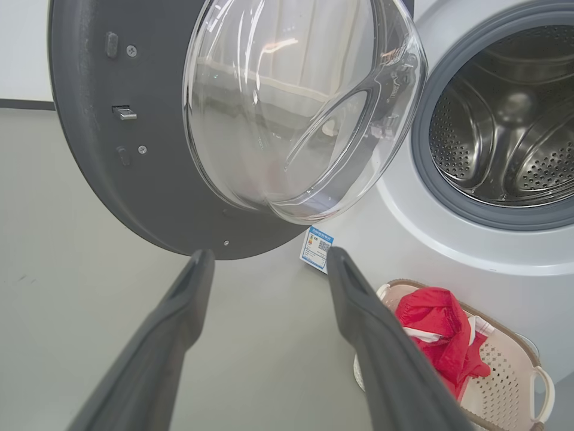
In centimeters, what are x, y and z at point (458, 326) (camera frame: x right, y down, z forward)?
(29.5, 19.1, 51.9)

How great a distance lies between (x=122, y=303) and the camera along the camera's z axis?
652 millimetres

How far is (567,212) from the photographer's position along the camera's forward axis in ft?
1.52

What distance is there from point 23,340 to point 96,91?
2.013 ft

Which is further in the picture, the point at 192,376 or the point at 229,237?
the point at 192,376

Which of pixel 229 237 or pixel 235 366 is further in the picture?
pixel 235 366

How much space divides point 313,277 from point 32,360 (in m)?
0.64

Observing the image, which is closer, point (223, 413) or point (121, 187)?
point (121, 187)

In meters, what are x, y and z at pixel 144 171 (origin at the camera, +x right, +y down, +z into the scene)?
(-0.136, -0.042, 0.270)

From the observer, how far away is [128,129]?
0.24 meters

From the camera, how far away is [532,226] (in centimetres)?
50.0

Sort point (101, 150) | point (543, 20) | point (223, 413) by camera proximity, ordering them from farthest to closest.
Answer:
point (223, 413) → point (543, 20) → point (101, 150)

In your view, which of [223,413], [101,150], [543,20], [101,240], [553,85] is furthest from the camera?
[101,240]

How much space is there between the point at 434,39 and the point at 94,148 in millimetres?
505

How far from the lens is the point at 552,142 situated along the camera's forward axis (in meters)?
0.70

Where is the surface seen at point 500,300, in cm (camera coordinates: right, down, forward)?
(40.1, 16.0, 56.5)

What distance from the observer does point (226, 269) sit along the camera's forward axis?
781 mm

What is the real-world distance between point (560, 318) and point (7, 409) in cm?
96.7

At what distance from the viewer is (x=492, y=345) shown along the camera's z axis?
581 mm

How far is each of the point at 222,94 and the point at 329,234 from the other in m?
0.52

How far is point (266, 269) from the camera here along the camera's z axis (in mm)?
804

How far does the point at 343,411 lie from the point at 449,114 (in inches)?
29.43

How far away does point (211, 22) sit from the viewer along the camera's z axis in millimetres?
231
